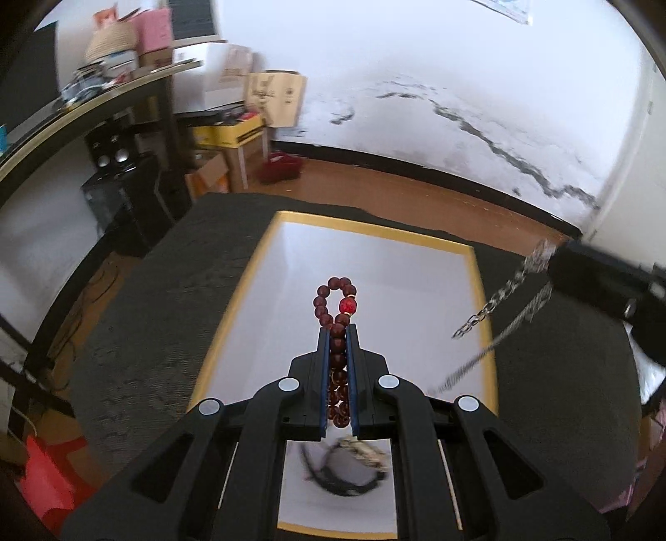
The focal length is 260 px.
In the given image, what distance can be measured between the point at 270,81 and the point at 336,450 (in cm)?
154.7

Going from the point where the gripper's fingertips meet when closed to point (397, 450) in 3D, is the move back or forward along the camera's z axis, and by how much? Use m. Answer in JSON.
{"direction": "back", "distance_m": 0.076}

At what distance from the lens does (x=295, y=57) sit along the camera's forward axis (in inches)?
42.42

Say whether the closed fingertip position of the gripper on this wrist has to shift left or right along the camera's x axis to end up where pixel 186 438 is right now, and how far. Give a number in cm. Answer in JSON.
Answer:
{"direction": "left", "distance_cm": 4.1}

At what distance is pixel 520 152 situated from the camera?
45.26 inches

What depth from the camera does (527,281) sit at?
0.407 m

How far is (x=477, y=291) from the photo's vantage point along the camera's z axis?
24.4cm

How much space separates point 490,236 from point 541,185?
656mm

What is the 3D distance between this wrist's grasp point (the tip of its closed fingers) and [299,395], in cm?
5.8

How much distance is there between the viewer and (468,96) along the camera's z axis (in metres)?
1.031

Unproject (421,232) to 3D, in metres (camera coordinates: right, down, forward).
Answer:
(0.170, -0.074, 0.474)

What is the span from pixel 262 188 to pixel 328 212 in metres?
0.972

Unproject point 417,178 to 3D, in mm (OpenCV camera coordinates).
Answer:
(532, -585, 1500)

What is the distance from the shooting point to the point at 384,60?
3.340ft

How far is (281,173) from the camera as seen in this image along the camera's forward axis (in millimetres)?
1345

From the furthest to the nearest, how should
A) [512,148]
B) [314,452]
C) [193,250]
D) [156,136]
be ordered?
1. [512,148]
2. [156,136]
3. [193,250]
4. [314,452]

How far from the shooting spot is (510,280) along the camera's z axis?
1.329ft

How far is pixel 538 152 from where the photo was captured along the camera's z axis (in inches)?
42.97

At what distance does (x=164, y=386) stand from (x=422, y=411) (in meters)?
0.316

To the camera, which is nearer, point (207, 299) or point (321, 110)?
point (207, 299)

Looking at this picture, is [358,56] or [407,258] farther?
[358,56]

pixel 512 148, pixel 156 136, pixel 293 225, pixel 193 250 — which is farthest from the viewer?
pixel 512 148

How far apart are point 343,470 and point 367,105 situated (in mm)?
1565

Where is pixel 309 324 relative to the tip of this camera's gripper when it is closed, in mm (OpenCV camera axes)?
(-31, 35, 190)

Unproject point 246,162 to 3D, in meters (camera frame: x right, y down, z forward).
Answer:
(-0.458, -0.563, 1.197)

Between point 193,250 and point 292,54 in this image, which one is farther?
point 292,54

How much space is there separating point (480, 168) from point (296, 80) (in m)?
1.218
